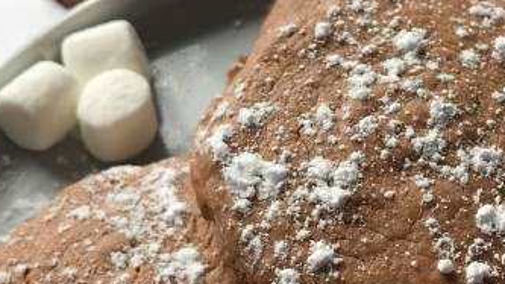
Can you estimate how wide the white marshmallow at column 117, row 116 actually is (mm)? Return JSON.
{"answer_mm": 18}
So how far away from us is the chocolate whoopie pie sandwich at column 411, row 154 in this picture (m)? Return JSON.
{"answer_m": 0.266}
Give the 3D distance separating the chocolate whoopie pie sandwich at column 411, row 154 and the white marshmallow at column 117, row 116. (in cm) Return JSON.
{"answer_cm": 8.5}
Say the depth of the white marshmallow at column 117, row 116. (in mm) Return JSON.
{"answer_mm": 318}
